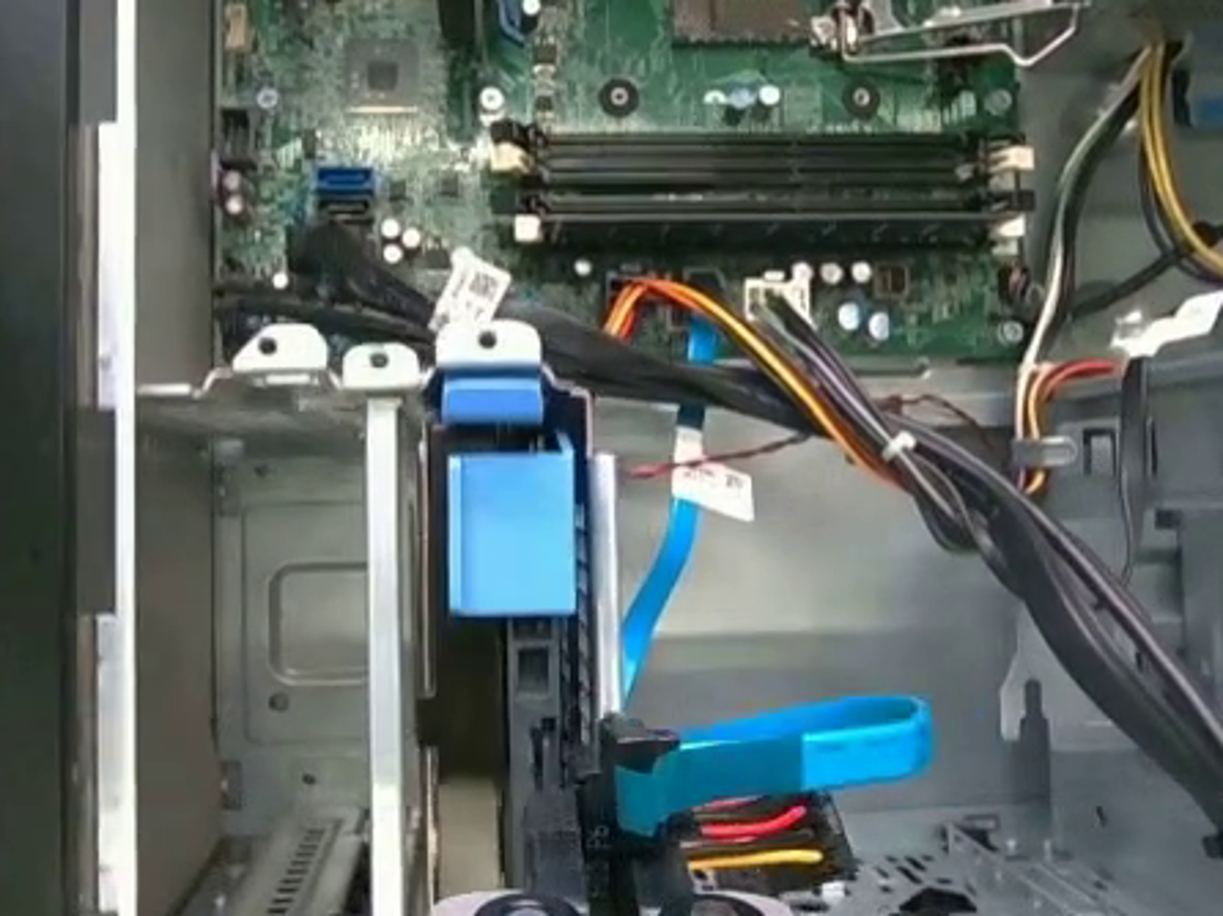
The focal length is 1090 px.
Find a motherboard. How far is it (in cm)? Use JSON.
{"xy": [571, 15], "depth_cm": 33.0}
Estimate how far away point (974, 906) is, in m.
0.29
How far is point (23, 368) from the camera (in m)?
0.16
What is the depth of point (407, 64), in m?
0.33
